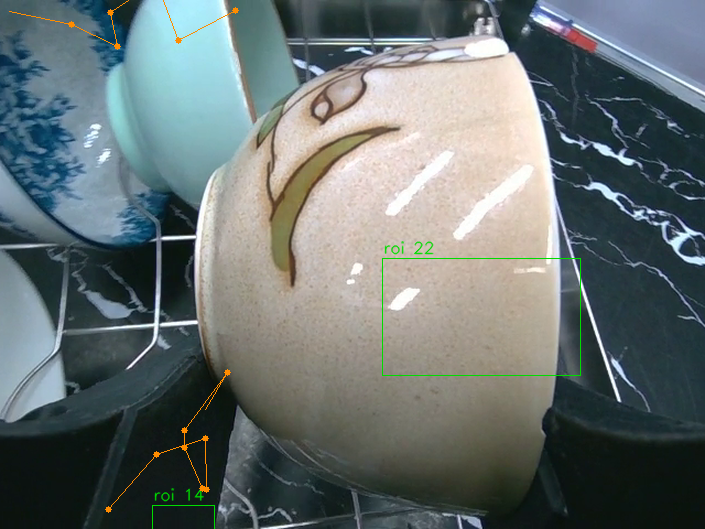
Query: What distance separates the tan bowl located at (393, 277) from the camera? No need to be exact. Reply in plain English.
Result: The camera's distance to the tan bowl located at (393, 277) comes out to 7 cm.
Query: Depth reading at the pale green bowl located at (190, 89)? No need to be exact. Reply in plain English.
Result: Along the camera's viewing axis, the pale green bowl located at (190, 89) is 15 cm out.
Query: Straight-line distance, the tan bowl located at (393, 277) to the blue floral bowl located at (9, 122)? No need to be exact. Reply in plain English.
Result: Measured point to point, the tan bowl located at (393, 277) and the blue floral bowl located at (9, 122) are 22 cm apart.
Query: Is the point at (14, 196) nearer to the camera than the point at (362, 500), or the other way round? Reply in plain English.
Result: Between the point at (14, 196) and the point at (362, 500), the nearer to the camera turns out to be the point at (14, 196).
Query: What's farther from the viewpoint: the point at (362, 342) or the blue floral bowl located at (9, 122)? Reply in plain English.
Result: Of the two, the point at (362, 342) and the blue floral bowl located at (9, 122), the farther is the blue floral bowl located at (9, 122).
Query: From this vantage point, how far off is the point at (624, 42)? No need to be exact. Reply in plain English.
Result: From where the picture was taken, the point at (624, 42) is about 39 cm away.
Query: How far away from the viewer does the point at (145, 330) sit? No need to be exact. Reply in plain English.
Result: From the viewpoint of this photo, the point at (145, 330) is 24 cm away.
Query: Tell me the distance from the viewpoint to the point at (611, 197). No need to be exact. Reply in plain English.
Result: The z-distance from the camera to the point at (611, 197) is 31 cm.
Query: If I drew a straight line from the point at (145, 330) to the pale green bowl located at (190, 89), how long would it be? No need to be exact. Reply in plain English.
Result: From the point at (145, 330) to the pale green bowl located at (190, 89) it is 14 cm.
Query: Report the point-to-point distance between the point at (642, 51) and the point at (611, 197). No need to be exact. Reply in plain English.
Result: The distance from the point at (642, 51) to the point at (611, 197) is 17 cm.
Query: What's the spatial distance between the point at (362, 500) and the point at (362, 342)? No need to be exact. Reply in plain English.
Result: A string stretched from the point at (362, 500) to the point at (362, 342) would measure 18 cm.
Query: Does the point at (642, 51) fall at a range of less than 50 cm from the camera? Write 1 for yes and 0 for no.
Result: 1
